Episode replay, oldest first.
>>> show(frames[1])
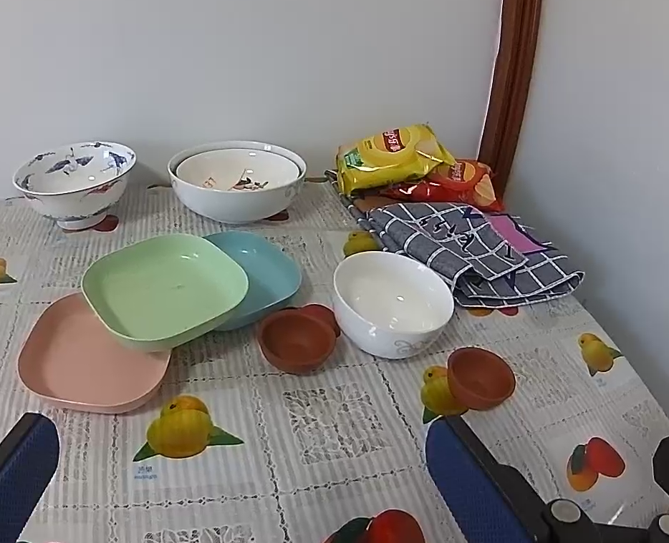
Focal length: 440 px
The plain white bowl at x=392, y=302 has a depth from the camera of 18.8in.
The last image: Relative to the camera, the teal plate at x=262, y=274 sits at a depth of 19.6in.
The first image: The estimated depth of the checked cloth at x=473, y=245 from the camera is 23.3in.
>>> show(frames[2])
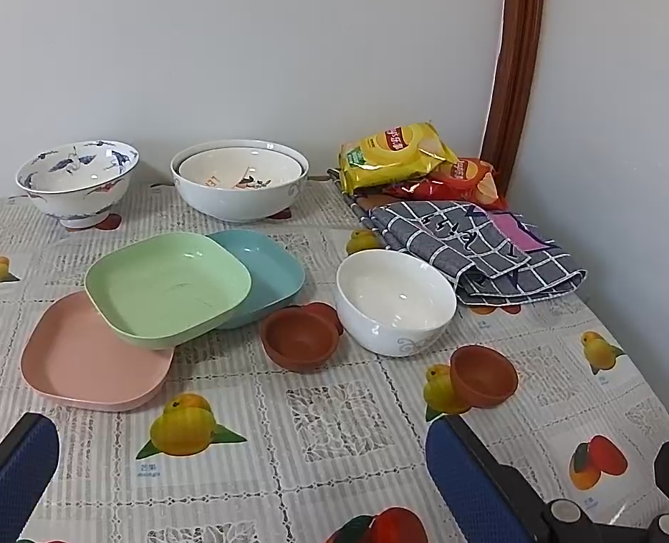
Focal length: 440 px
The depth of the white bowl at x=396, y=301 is 18.8in.
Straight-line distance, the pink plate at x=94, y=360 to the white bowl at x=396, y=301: 12.4in.
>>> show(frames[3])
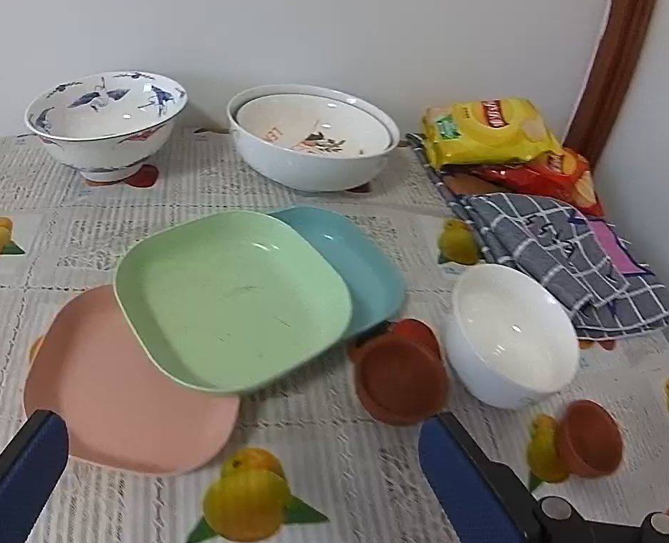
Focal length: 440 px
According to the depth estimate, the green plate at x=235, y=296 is 12.4in from the camera.
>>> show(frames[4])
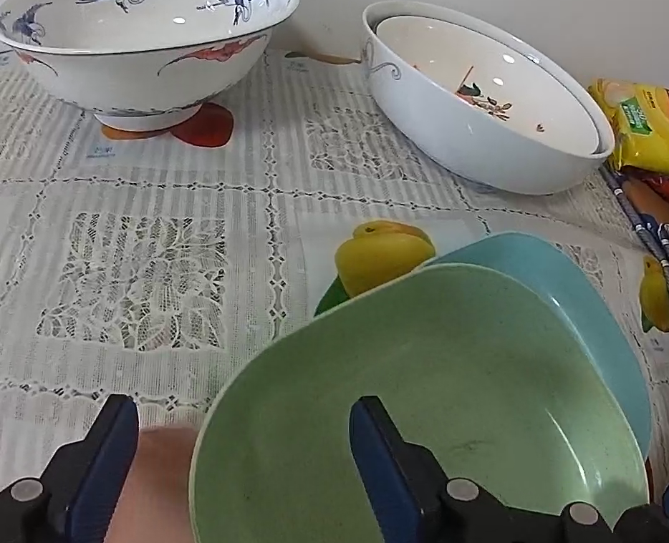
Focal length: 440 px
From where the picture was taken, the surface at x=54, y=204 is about 7.6in away.
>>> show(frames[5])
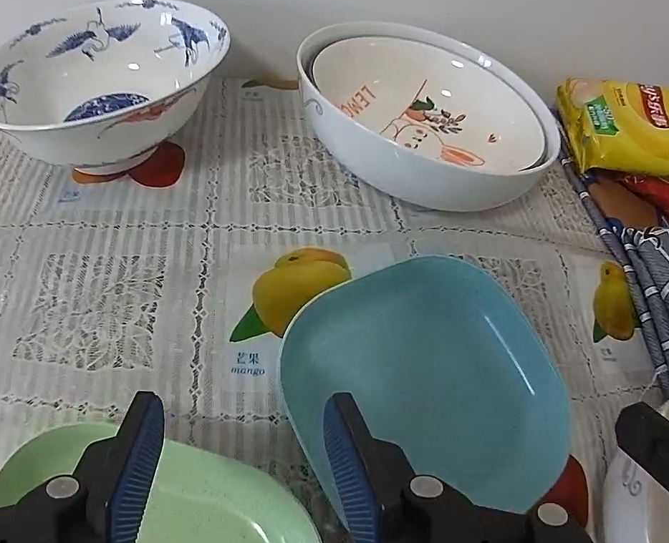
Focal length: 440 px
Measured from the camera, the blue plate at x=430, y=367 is 9.1in away.
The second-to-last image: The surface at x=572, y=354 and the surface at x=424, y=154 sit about 7.5in from each other.
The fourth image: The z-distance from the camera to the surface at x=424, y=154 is 11.7in.
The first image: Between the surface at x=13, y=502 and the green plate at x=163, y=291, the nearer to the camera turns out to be the surface at x=13, y=502.
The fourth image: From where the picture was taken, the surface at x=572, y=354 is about 5.6in away.
